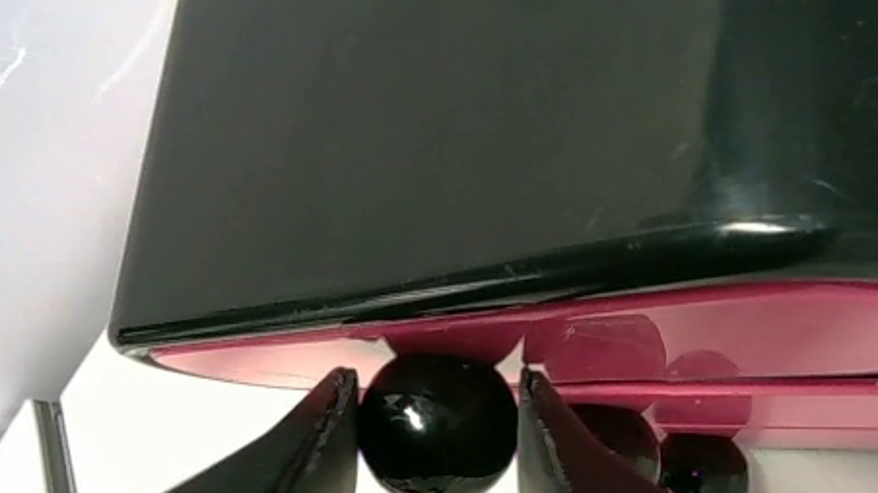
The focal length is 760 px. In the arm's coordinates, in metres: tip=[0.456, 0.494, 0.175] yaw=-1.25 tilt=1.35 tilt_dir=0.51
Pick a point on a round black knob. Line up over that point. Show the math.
Round black knob: at (438, 418)
Going straight down, the gripper lands at: (442, 389)
Error right in the picture ≈ 0.009 m
Error up in the picture ≈ -0.009 m
Picture right, in the arm's axes = (cos(yaw), sin(yaw)) = (cos(-1.25), sin(-1.25)) = (0.315, -0.949)
Picture up, in the arm's axes = (-sin(yaw), cos(yaw)) = (0.949, 0.315)
Move = error right · picture right + error up · picture up = 0.009 · (0.315, -0.949) + (-0.009) · (0.949, 0.315) = (-0.006, -0.011) m
Target = tip + move = (0.456, 0.494) + (-0.006, -0.011) = (0.450, 0.483) m
Distance to move = √((-0.006)² + (-0.011)²) = 0.013 m
Lined up already (within 0.02 m)? 0.013 < 0.02, so yes
